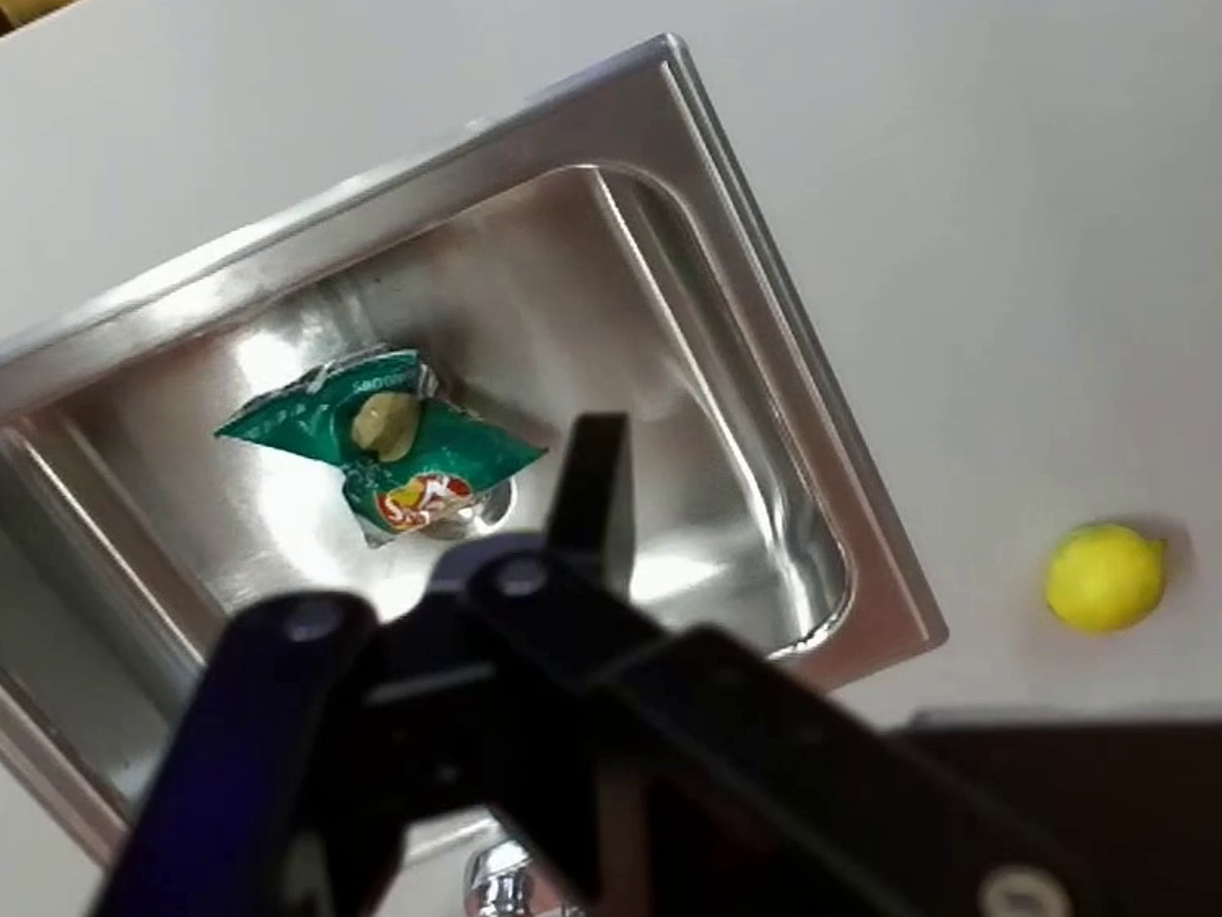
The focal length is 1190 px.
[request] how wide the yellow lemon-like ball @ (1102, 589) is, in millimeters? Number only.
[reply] 58
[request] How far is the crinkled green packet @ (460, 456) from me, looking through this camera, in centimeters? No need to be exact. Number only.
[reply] 65
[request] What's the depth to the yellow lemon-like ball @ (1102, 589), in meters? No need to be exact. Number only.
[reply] 0.61
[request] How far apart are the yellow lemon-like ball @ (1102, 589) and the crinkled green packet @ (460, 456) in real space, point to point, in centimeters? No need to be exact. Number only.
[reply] 35
